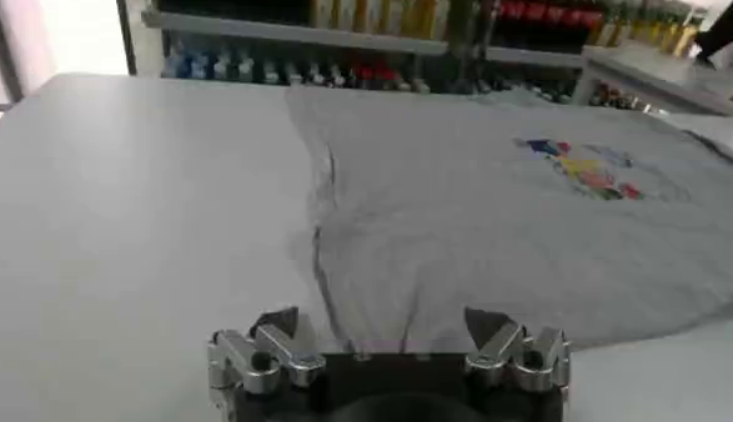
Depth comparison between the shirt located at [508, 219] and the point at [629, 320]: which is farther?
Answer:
the shirt located at [508, 219]
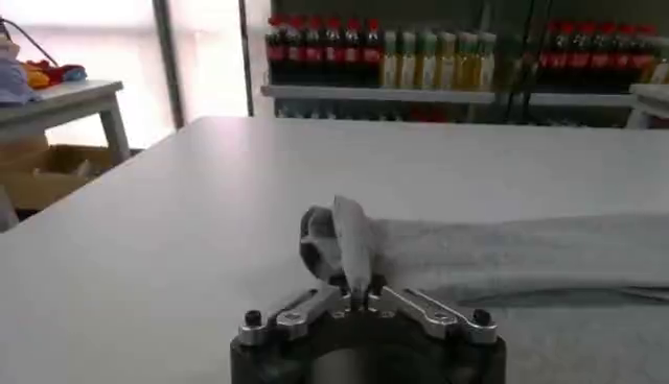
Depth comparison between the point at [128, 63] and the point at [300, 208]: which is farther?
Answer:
the point at [128, 63]
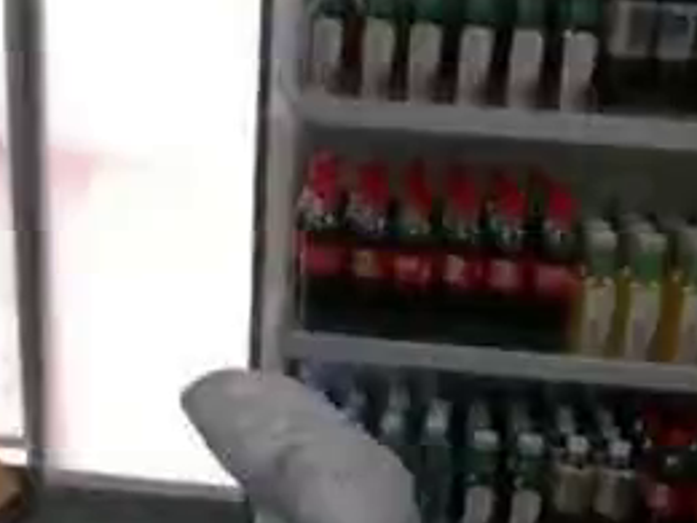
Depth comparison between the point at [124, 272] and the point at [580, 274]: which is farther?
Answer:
the point at [124, 272]
